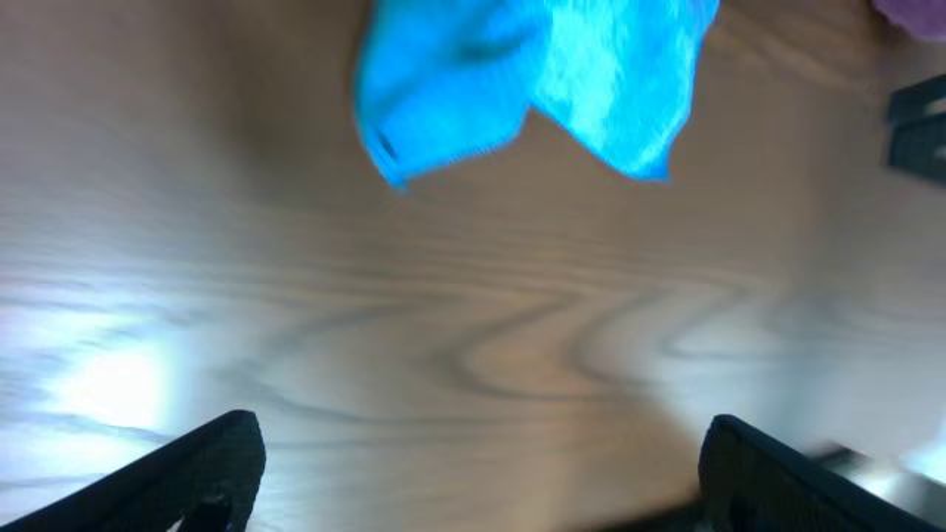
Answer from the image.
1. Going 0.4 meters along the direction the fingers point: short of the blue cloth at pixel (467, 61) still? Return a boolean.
False
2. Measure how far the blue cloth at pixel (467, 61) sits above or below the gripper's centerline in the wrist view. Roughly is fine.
Target offset 0.06 meters up.
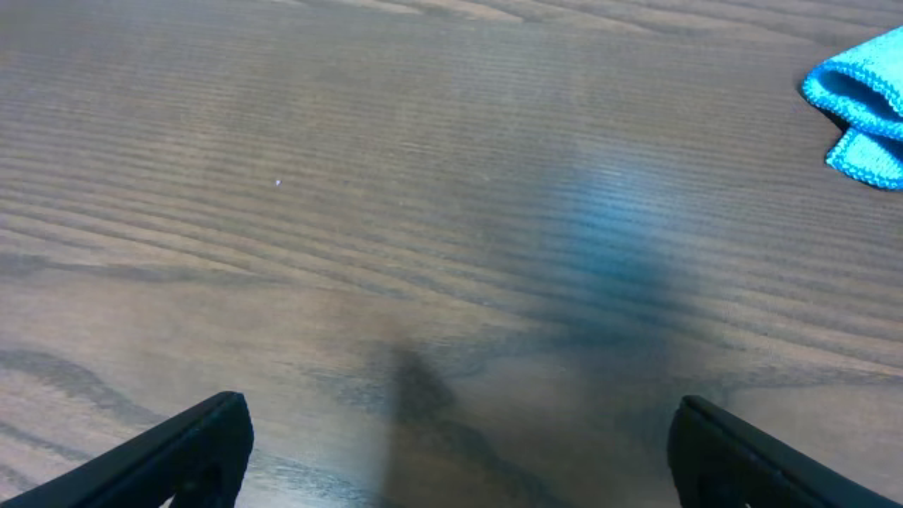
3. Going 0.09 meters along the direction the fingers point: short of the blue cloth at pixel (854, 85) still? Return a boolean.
True
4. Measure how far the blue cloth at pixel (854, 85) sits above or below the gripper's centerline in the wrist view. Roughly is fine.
Target offset 0.05 meters up.
